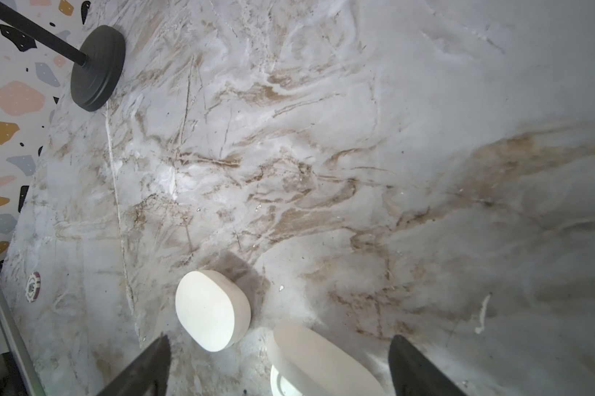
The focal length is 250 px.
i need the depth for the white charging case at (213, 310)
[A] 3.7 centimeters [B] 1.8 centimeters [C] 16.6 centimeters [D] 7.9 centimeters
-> C
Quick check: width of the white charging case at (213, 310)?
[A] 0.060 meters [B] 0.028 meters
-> A
